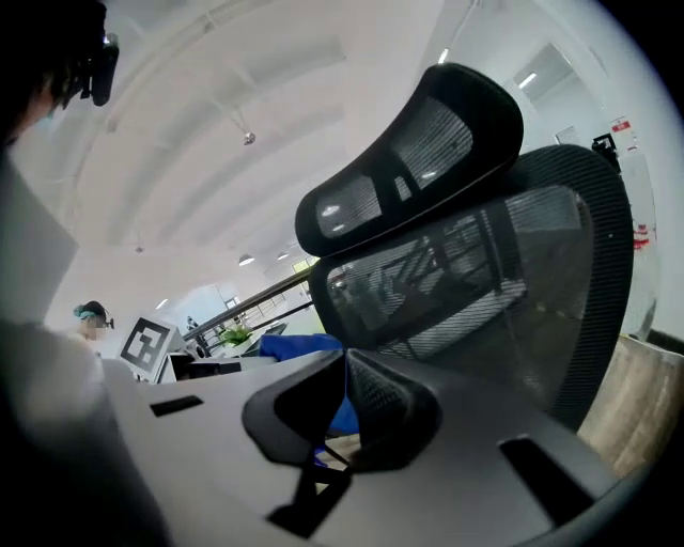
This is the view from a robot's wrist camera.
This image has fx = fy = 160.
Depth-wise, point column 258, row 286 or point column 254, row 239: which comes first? Point column 254, row 239.
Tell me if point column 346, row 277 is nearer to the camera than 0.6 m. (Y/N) Y.
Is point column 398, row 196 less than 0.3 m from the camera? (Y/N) Y.
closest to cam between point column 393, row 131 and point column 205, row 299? Point column 393, row 131.
